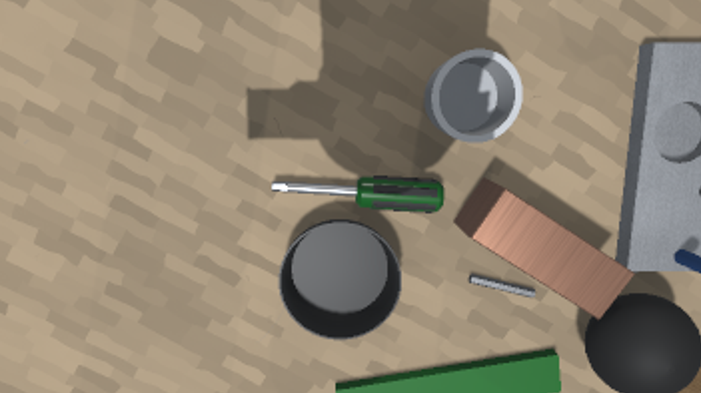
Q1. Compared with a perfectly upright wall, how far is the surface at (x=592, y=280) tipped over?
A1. 90°.

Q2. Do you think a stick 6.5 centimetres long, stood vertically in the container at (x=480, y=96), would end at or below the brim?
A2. No.

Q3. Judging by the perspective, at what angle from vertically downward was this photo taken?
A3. 9°.

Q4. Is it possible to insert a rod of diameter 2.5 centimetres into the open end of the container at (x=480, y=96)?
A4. Yes.

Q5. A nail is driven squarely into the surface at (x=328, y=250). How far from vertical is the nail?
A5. 0°.

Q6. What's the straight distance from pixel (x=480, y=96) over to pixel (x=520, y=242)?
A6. 9.4 centimetres.

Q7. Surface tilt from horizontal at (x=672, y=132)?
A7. 0°.

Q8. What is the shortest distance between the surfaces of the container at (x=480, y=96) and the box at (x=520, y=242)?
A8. 2.7 centimetres.

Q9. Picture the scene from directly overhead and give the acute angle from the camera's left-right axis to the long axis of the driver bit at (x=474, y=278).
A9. 15°.

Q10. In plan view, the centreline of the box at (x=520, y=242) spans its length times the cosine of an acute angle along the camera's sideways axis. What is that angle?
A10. 32°.

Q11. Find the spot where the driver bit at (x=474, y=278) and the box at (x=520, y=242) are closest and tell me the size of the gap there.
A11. 0.9 centimetres.

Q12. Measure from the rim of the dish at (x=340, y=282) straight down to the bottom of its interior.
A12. 2.8 centimetres.

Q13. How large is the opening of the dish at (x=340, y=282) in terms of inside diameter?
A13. 7.4 centimetres.

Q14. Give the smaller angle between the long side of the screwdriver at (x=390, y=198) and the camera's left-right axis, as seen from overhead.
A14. 4°.

